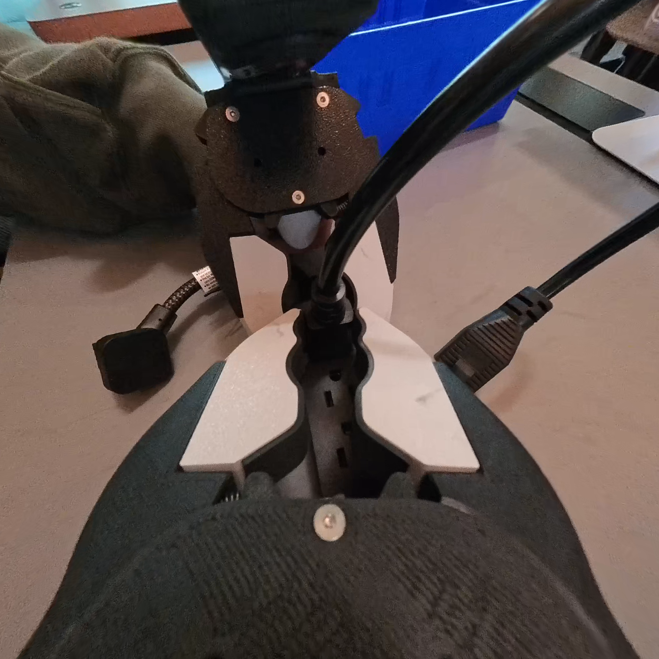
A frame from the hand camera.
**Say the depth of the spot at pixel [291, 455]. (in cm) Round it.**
7 cm.

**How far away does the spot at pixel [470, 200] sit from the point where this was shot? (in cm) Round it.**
26 cm.

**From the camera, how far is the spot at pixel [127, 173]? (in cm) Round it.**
20 cm.

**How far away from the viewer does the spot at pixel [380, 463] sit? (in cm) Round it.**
7 cm.

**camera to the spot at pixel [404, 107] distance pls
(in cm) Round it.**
26 cm.

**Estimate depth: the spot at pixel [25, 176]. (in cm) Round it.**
20 cm.

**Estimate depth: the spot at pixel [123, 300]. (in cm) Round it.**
21 cm.

